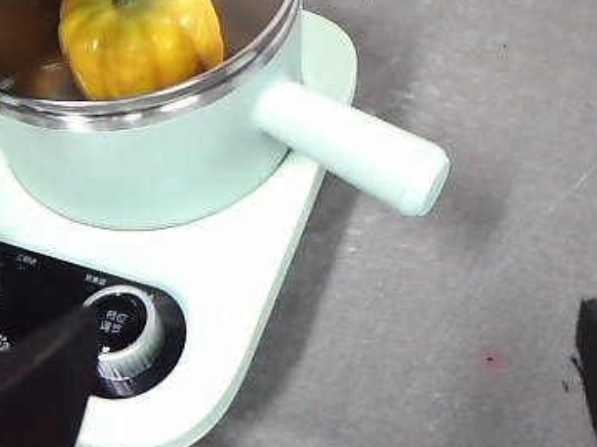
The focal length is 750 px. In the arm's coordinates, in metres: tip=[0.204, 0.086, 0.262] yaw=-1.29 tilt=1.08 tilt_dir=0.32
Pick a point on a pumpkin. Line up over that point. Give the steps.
Pumpkin: pixel (137, 29)
Where the gripper would land: below the picture
Offset right in the picture ~ -0.104 m
Offset up in the picture ~ 0.221 m
Picture right, in the arm's axes = (cos(yaw), sin(yaw)) = (cos(-1.29), sin(-1.29)) = (0.277, -0.961)
Picture up, in the arm's axes = (-sin(yaw), cos(yaw)) = (0.961, 0.277)
Move = offset right * picture right + offset up * picture up = -0.104 * (0.277, -0.961) + 0.221 * (0.961, 0.277) = (0.184, 0.161) m
Target = tip + move = (0.204, 0.086) + (0.184, 0.161) = (0.388, 0.247) m
Length of the move = sqrt(0.184**2 + 0.161**2) = 0.244 m
Lined up already (within 0.02 m)? 0.244 >= 0.02, so no
